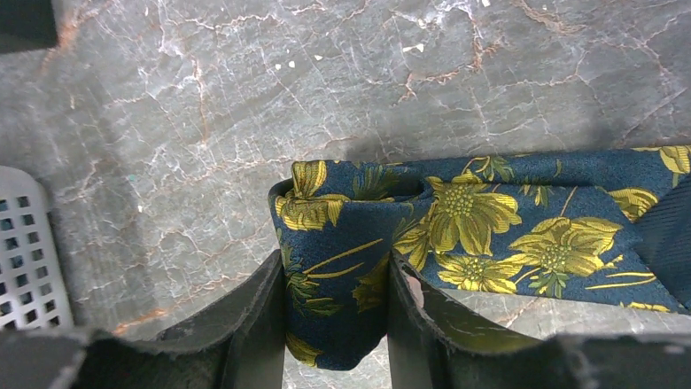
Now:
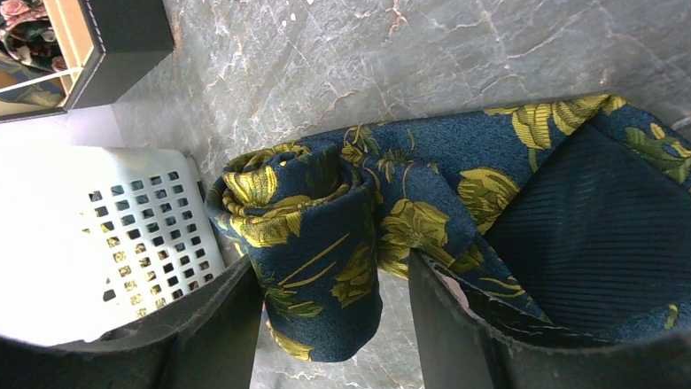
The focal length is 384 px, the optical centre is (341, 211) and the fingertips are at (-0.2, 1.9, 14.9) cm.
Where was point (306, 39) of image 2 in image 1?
[304, 86]
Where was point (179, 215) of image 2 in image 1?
[27, 255]
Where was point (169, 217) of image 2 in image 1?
[15, 257]
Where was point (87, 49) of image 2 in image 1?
out of view
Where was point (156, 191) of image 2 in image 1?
[0, 220]
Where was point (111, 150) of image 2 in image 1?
out of view
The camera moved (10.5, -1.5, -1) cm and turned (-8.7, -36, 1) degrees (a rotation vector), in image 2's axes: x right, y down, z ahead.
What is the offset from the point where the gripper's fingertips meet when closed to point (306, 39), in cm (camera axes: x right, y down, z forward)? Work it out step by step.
Match in image 1: (304, 86)
Lens distortion: small
Without the rotation = (304, 86) rotated by (8.7, 36, -1) degrees = (571, -12)
Disparity in x = 571 - 306 = 265 px
Pixels from centre = 571 - 341 = 230 px
Depth = (focal length × move right - pixels from centre × move ahead) / disparity = (384 × 10.5 - 230 × (-1)) / 265 = (4032 - (-230)) / 265 = 4262 / 265 = 16.1 cm
Right of the camera = (x - centre x) × depth / focal length = (306 - 341) × 16.1 / 384 = -1.5 cm
Down from the camera = (y - centre y) × depth / focal length = (39 - 211) × 16.1 / 384 = -7.2 cm
Offset = (right, down, depth) - fingertips = (-1.5, -7.2, 16.1) - (-0.2, 1.9, 14.9) = (-1.3, -9.1, 1.2) cm
Between the fingers? no
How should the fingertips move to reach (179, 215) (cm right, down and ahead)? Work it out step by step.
Match in image 1: (27, 255)
Lens distortion: small
Without the rotation = (27, 255) rotated by (8.7, 36, -1) degrees = (320, 194)
Disparity in x = 320 - 179 = 141 px
Pixels from centre = 320 - 341 = -21 px
Depth = (focal length × move right - pixels from centre × move ahead) / disparity = (384 × 10.5 - (-21) × (-1)) / 141 = (4032 - 21) / 141 = 4011 / 141 = 28.4 cm
Right of the camera = (x - centre x) × depth / focal length = (179 - 341) × 28.4 / 384 = -12.0 cm
Down from the camera = (y - centre y) × depth / focal length = (215 - 211) × 28.4 / 384 = 0.3 cm
Offset = (right, down, depth) - fingertips = (-12.0, 0.3, 28.4) - (-0.2, 1.9, 14.9) = (-11.8, -1.6, 13.5) cm
Between the fingers? no
